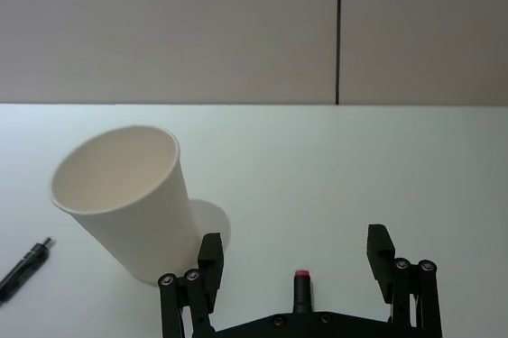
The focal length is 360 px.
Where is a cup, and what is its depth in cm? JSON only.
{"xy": [119, 184], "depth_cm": 29.6}
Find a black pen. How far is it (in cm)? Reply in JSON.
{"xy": [37, 256], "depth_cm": 32.5}
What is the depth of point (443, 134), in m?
0.42
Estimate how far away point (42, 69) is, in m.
0.50
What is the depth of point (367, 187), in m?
0.37
